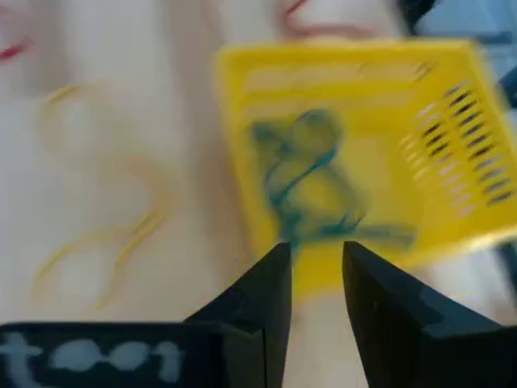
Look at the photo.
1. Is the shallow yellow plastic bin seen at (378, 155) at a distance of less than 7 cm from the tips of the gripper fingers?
No.
